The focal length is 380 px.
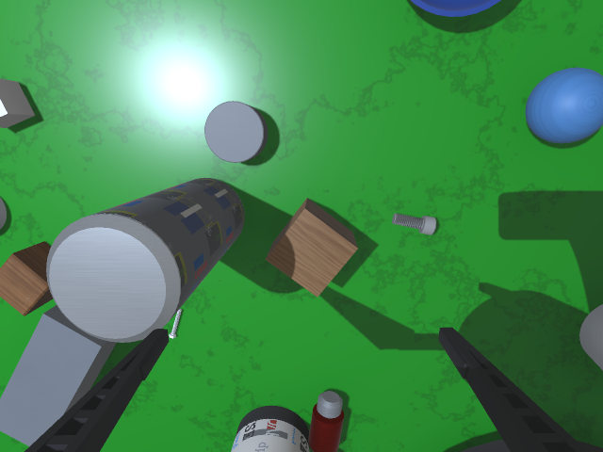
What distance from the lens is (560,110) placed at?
0.21m

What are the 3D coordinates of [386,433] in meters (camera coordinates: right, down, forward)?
(0.070, 0.169, 0.308)

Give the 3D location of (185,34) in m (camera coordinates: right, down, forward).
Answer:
(-0.076, -0.125, 0.246)

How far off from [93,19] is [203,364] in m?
0.26

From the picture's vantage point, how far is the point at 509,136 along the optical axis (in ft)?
0.82

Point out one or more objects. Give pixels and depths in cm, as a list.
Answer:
- bolt (415, 222): 25.7 cm
- can (141, 258): 14.0 cm
- block (25, 279): 25.6 cm
- cylinder (236, 132): 23.9 cm
- plug (326, 423): 28.1 cm
- ball (566, 105): 20.7 cm

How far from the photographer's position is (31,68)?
256mm

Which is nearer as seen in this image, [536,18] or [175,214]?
[175,214]

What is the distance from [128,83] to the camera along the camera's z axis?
255mm

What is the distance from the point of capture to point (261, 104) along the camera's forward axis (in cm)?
25.4

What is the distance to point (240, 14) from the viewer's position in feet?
0.79

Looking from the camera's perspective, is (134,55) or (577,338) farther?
(577,338)

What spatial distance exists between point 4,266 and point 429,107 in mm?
303

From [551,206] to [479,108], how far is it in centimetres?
8.5

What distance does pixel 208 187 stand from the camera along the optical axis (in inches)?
9.11

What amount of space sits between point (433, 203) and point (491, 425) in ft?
0.62

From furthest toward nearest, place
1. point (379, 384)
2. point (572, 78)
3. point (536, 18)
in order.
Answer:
point (379, 384) → point (536, 18) → point (572, 78)

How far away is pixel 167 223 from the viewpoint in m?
0.15
